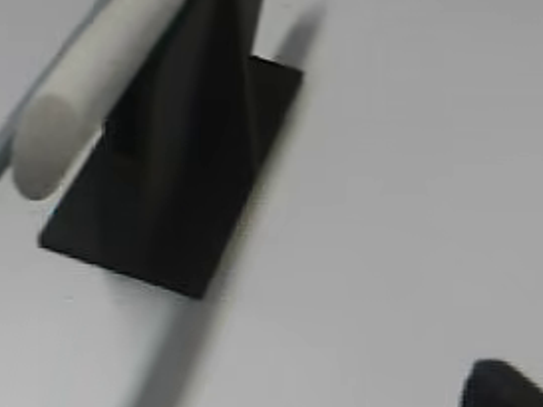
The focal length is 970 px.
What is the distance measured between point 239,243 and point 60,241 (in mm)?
79

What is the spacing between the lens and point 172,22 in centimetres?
34.1

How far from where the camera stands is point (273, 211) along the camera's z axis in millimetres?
449

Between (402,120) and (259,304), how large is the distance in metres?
0.138

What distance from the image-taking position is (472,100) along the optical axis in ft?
1.683

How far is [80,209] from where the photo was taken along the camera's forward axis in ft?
1.407

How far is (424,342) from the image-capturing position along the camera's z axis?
1.356 ft

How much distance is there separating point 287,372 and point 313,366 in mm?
11

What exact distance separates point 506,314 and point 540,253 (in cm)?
4.1

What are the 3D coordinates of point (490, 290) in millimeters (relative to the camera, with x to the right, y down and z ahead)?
(96, 39, 435)

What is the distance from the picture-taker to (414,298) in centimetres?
42.7

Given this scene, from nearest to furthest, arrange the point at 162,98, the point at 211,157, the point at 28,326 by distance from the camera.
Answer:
the point at 162,98 < the point at 28,326 < the point at 211,157

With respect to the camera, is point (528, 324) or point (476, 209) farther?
point (476, 209)

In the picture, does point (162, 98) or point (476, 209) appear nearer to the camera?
point (162, 98)

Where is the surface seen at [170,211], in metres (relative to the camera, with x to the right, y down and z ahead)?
(-0.045, 0.003, 0.426)

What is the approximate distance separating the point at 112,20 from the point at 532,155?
262mm

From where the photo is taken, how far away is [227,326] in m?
0.406

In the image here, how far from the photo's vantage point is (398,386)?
1.306 ft

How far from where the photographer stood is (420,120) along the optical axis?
1.637 feet

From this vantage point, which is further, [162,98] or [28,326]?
[28,326]

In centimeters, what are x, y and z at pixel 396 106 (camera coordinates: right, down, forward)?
(6.4, -4.9, 50.3)

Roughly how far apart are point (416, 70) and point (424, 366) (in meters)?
0.181

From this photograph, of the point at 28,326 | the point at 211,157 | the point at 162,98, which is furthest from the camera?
the point at 211,157
